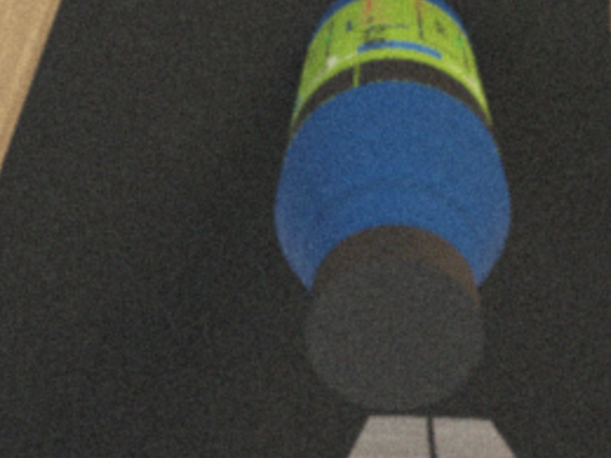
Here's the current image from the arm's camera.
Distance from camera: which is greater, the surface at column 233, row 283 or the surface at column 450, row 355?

The surface at column 233, row 283.

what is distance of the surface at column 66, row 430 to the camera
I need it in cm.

38 cm.

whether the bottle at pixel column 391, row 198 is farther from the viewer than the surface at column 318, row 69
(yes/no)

No.

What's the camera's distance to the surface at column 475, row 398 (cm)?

36 cm.

